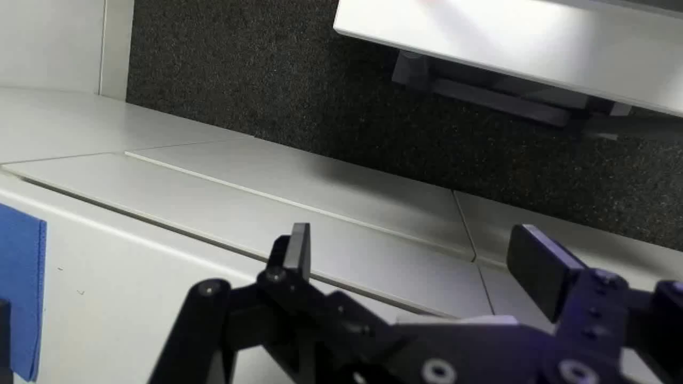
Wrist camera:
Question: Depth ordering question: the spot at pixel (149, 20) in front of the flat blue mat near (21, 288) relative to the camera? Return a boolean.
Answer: false

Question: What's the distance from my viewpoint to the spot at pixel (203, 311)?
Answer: It's roughly 98 mm from the lens.

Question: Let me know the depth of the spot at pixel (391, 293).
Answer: I'd estimate 333 mm.

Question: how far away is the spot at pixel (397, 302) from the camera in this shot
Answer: 327 mm from the camera.

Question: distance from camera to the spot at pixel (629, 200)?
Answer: I'd estimate 1027 mm.

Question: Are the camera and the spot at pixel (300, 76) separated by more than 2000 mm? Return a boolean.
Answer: false

